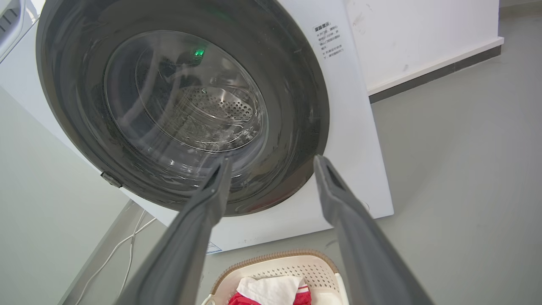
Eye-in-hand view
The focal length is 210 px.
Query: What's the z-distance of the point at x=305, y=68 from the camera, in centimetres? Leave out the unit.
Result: 27.9
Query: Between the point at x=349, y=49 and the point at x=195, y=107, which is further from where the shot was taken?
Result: point at x=195, y=107
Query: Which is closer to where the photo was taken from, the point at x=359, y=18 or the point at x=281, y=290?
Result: point at x=281, y=290
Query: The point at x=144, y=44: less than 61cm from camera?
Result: yep
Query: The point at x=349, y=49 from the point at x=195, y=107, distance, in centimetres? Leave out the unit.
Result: 30.1
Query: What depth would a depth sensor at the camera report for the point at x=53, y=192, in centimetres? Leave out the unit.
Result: 96.9
